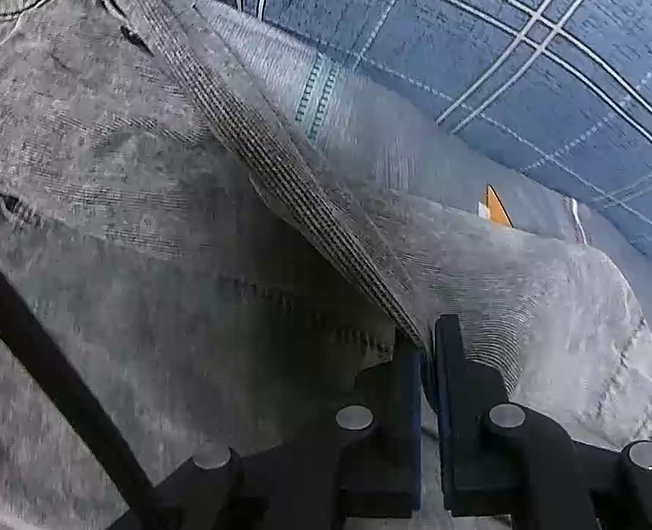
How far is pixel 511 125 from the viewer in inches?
10.69

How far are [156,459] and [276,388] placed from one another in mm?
60

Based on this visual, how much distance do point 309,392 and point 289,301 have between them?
0.040 meters

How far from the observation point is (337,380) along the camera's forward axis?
0.195m

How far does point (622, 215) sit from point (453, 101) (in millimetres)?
186

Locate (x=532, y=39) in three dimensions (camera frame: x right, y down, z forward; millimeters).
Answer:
(109, -122, 205)

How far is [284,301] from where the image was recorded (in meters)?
0.195

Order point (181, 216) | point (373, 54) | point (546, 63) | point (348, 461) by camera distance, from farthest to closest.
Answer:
point (373, 54) → point (546, 63) → point (181, 216) → point (348, 461)

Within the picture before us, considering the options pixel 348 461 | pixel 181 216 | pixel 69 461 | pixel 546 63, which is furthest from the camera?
pixel 546 63

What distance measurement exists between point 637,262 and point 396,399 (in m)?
0.364

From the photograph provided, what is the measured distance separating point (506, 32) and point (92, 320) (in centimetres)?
24.1

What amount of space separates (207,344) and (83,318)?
51 millimetres

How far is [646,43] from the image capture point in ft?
0.607

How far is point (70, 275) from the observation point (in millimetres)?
154

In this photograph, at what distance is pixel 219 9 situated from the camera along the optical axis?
0.760ft

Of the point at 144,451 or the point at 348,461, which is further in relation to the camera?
the point at 144,451

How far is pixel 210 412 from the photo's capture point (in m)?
0.173

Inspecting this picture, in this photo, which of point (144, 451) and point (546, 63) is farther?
point (546, 63)

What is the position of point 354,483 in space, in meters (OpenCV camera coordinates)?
(0.003, 0.037, 0.071)

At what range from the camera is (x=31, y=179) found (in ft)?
0.490

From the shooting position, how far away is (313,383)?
19.2 cm

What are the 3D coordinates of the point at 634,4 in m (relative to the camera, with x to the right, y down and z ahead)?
(0.159, -0.138, 0.169)

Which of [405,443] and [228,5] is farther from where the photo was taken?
[228,5]
